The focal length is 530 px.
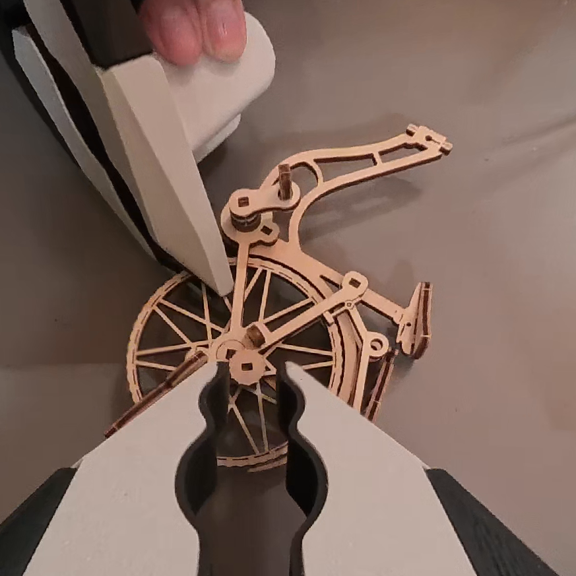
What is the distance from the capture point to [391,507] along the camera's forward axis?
0.269 ft

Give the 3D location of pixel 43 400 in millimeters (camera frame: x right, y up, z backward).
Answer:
(-84, -40, -174)

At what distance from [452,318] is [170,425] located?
10.6cm

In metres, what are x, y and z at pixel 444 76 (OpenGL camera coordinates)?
(0.055, 0.069, -0.218)

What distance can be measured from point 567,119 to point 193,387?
0.163 meters

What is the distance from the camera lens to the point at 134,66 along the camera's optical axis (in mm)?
145

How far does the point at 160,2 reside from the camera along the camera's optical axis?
0.157 meters

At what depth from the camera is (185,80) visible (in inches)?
6.52

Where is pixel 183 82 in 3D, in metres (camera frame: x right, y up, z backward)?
(-0.030, 0.053, -0.165)

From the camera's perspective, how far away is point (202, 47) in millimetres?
168

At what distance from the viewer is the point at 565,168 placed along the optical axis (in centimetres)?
19.6

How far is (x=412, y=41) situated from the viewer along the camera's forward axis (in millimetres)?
227

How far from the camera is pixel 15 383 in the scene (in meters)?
0.178

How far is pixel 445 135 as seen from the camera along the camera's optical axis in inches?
8.14
